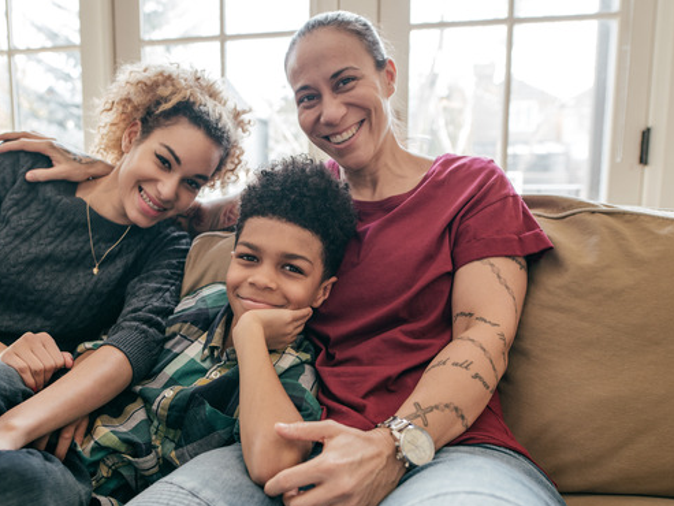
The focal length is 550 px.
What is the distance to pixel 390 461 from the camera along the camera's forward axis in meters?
0.75

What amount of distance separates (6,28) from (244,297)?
69.1 inches

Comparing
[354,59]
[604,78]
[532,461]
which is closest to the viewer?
[532,461]

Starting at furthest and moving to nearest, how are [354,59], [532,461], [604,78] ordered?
[604,78]
[354,59]
[532,461]

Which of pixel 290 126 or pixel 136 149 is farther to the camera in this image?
pixel 290 126

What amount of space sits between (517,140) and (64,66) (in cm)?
160

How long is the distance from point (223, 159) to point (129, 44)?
97 centimetres

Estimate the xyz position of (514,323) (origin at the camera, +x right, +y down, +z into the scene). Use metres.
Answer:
(0.29, 0.12, 0.95)

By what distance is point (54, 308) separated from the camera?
3.54 ft

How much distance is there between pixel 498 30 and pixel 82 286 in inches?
55.2

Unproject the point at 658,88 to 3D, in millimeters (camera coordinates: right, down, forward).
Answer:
(901, -467, 1693)

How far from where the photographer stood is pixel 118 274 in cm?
112

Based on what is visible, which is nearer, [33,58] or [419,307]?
[419,307]

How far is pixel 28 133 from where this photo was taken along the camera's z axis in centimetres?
124

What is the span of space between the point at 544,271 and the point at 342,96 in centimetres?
50

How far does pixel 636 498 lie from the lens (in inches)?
38.6

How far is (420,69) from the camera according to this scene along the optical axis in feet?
5.82

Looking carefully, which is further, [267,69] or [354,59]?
[267,69]

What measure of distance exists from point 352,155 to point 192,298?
1.45ft

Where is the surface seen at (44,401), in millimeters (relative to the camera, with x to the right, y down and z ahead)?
(-470, 239, 841)

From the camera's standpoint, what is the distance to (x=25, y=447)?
2.73 feet

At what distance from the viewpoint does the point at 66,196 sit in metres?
1.16

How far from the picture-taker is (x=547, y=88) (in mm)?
1747
